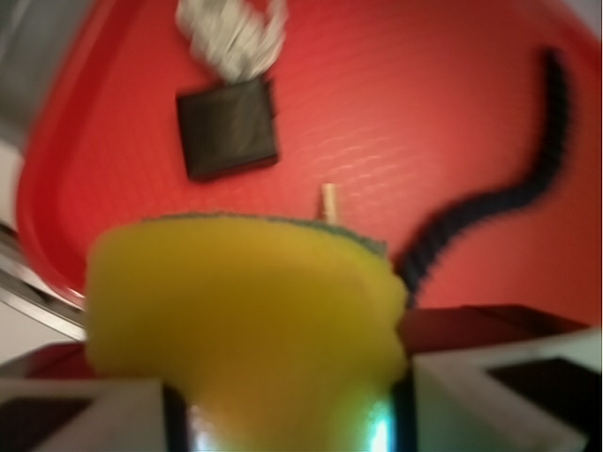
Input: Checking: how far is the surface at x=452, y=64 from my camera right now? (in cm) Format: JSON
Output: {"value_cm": 16.9}
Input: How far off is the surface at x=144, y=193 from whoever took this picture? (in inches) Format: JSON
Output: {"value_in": 6.7}
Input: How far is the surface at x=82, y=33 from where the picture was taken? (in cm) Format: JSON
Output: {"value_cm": 15.0}
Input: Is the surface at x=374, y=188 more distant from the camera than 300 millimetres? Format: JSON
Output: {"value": false}
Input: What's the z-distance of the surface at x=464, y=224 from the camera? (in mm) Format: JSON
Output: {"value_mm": 168}
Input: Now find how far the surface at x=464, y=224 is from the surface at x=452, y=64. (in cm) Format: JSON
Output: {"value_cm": 9.1}
